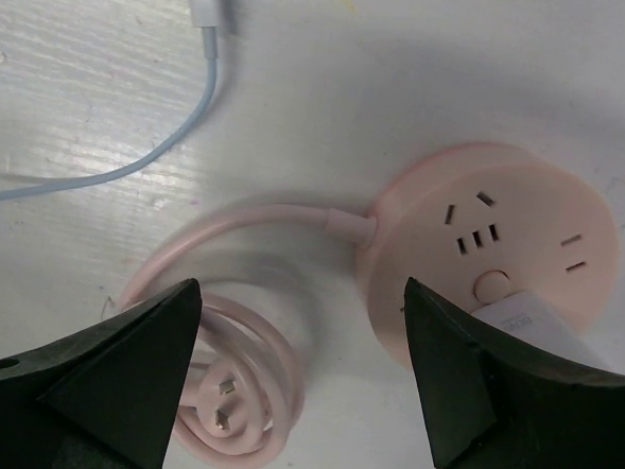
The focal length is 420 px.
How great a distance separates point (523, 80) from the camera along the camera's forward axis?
160 mm

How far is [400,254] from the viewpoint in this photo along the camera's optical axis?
6.15 inches

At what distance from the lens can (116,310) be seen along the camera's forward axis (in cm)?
19.0

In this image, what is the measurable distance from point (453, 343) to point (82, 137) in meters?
0.15

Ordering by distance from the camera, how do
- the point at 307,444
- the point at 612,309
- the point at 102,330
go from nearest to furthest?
the point at 102,330 < the point at 612,309 < the point at 307,444

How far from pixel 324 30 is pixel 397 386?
0.17 m

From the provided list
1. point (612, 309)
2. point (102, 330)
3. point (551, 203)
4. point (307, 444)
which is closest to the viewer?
point (102, 330)

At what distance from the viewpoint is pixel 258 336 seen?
17.4 cm

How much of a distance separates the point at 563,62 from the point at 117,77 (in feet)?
0.55

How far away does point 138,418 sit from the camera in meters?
0.10

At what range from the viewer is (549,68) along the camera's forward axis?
6.25 inches

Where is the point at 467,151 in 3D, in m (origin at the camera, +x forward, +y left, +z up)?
(0.165, -0.061, 0.033)

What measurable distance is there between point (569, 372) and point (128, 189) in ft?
0.52

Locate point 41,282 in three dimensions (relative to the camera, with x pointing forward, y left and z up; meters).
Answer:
(0.183, 0.119, -0.021)

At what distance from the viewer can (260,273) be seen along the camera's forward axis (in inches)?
7.35

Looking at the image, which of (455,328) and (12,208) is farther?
(12,208)

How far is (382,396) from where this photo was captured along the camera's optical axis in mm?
221

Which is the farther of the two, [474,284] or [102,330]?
[474,284]

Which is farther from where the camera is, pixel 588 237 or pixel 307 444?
pixel 307 444

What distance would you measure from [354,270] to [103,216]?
10.9 centimetres

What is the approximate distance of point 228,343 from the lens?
0.16m

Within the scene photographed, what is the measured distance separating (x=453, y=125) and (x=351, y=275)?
0.252 feet

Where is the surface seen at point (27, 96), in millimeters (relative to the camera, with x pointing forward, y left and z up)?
(152, 104, 51)
